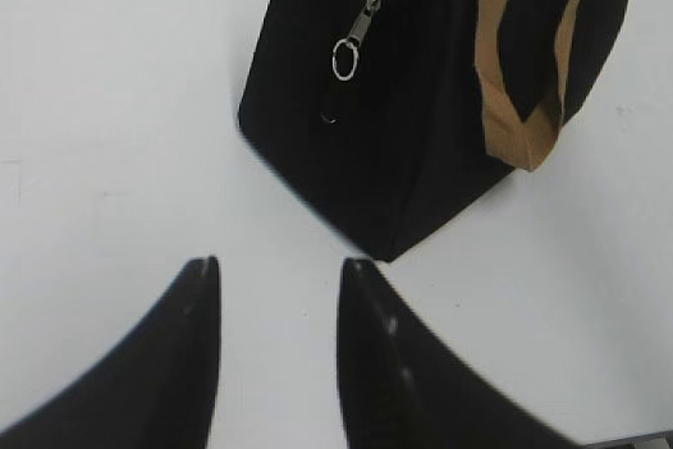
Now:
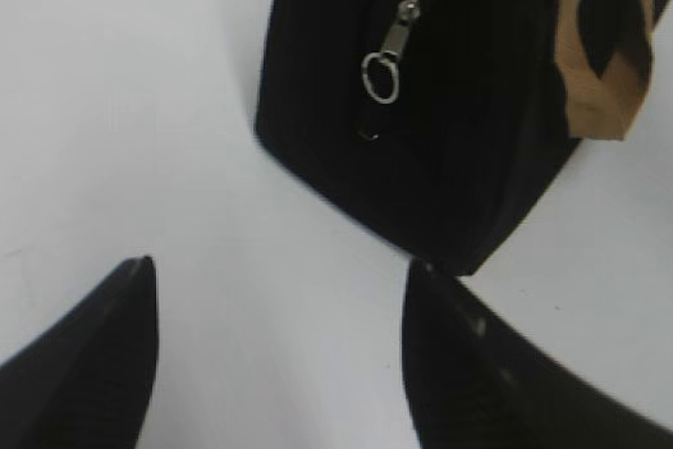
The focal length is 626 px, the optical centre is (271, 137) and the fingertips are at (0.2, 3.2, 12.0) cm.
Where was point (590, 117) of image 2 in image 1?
[501, 133]
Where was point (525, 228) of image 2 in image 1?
[444, 236]
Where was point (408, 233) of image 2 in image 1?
[345, 213]
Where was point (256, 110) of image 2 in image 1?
[243, 91]
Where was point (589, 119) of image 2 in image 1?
[500, 135]
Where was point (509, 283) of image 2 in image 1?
[421, 275]
